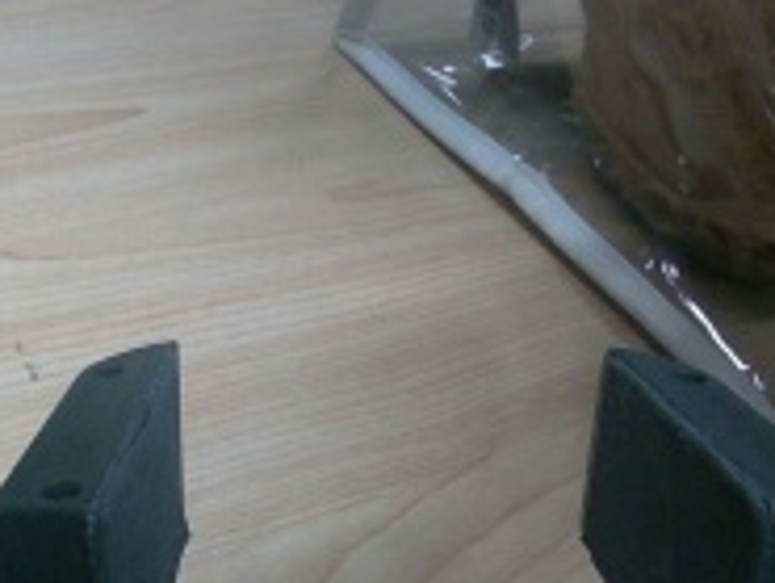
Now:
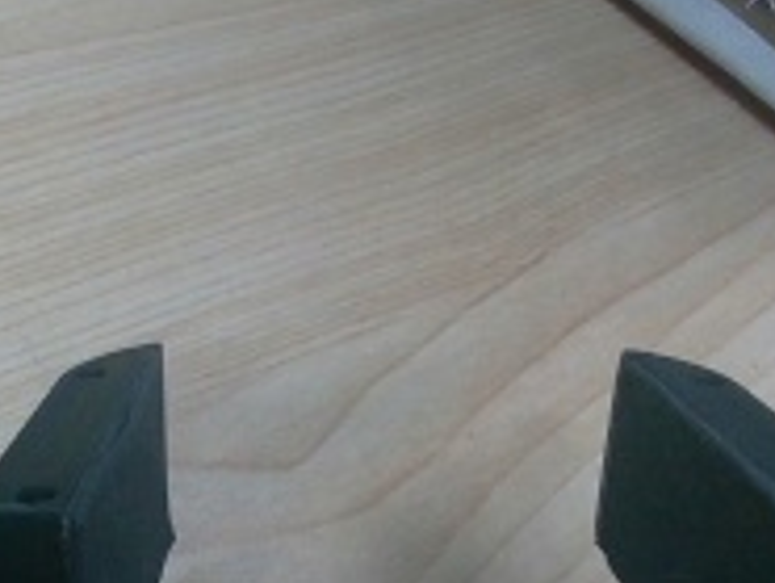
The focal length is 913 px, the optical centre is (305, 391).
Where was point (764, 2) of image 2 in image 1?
[665, 267]
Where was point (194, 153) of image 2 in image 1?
[223, 350]
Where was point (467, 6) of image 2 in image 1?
[438, 247]
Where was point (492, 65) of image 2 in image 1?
[455, 297]
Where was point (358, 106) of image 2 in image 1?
[351, 323]
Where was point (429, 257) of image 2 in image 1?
[401, 449]
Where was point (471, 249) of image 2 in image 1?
[434, 445]
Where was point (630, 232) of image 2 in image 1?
[556, 440]
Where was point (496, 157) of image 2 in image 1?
[456, 372]
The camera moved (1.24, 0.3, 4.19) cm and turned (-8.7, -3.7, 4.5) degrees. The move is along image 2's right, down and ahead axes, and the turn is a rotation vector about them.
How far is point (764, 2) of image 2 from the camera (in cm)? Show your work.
Same point in image 1: (665, 267)
Lens distortion: small
Corrected for the turn = (665, 267) rotated by (8.7, 3.7, -4.5) degrees = (732, 83)
Parallax in y = 83 − 2 = 81 px
Pixels from centre = 83 − 391 = -308 px
Depth = (focal length × move down − pixels from centre × move ahead) ÷ parallax = (913 × 0.3 − (-308) × 4.19) ÷ 81 = (273.9 − (-1290.52)) ÷ 81 = 1564.42 ÷ 81 = 19.3 cm
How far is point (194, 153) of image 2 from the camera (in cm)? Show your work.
Same point in image 1: (223, 350)
Lens distortion: small
Corrected for the turn = (223, 350) rotated by (8.7, 3.7, -4.5) degrees = (273, 214)
Parallax in x = 273 − 194 = 79 px
Pixels from centre = 273 − 305 = -32 px
Depth = (focal length × move right − pixels from centre × move ahead) ÷ parallax = (913 × 1.24 − (-32) × 4.19) ÷ 79 = (1132.12 − (-134.08)) ÷ 79 = 1266.2 ÷ 79 = 16.0 cm
